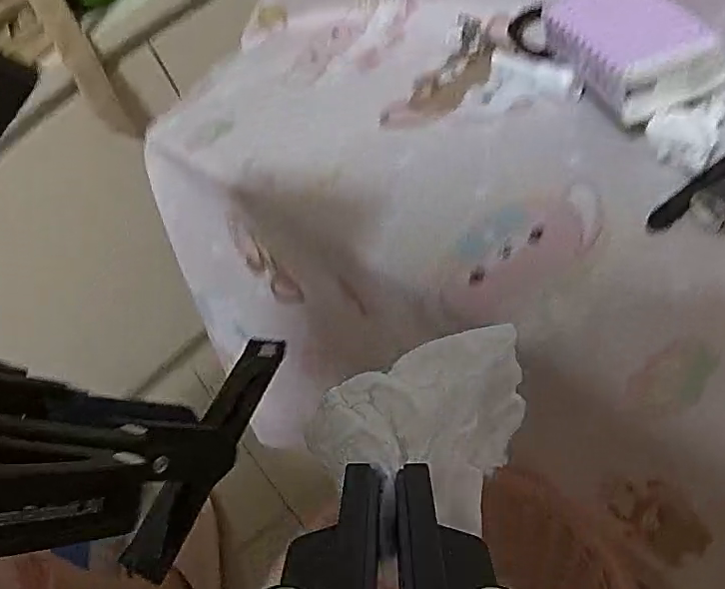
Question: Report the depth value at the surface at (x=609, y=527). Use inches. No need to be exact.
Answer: 10 in.

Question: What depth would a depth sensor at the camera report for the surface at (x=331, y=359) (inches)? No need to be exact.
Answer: 17 in.

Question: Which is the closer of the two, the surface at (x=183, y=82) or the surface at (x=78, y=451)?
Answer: The surface at (x=78, y=451).

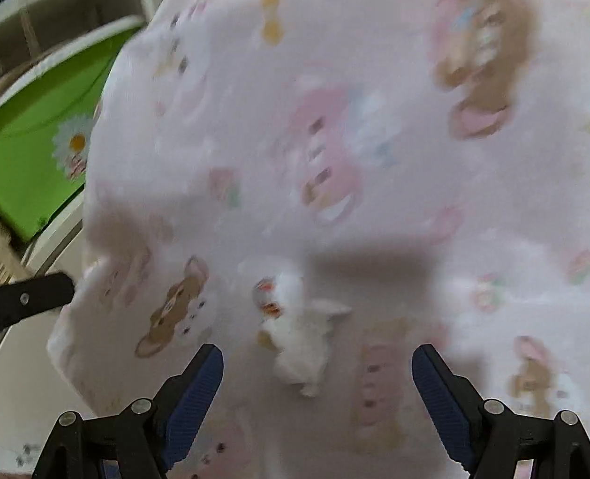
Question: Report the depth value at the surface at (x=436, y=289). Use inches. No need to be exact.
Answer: 7 in.

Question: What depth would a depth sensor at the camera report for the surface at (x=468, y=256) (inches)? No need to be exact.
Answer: 6 in.

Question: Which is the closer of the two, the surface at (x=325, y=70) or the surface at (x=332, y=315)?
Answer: The surface at (x=325, y=70).

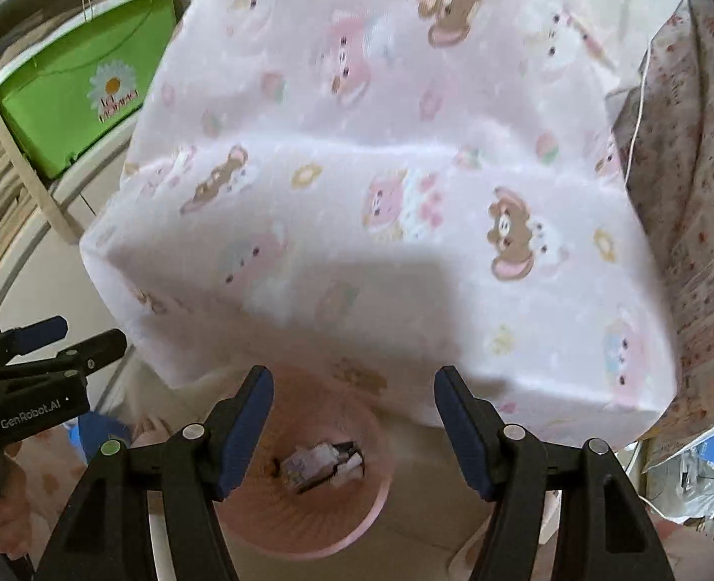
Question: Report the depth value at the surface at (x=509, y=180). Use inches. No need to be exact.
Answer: 9 in.

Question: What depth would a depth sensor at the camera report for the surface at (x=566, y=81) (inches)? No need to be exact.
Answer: 7 in.

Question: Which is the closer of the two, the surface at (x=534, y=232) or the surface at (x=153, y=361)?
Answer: The surface at (x=534, y=232).

